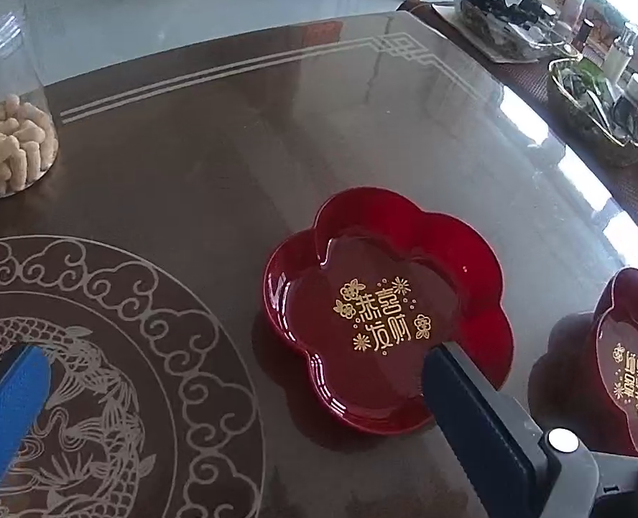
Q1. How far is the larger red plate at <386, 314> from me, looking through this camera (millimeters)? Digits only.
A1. 318

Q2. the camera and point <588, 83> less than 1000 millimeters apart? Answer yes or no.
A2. Yes

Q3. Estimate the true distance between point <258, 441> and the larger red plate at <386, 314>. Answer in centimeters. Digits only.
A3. 12.6

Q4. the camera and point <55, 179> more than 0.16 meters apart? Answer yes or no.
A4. Yes

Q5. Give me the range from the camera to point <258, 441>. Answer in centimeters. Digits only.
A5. 25.9

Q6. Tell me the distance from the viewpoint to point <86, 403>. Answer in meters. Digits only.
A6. 0.245

